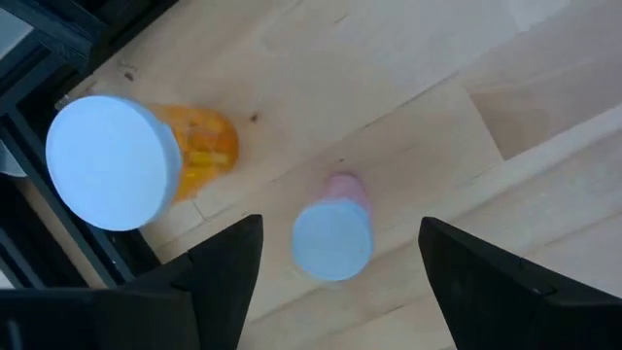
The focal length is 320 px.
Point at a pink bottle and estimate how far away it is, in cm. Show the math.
Position in the image: (332, 233)
Endpoints: (293, 227), (371, 227)
Apparent size = 371 - 293 = 78 px
Actual size: about 2.5 cm
Distance = focal length * actual size / apparent size = 320 * 2.5 / 78 = 10.3 cm
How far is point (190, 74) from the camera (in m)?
0.161
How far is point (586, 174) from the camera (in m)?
0.141
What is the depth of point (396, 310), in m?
0.169
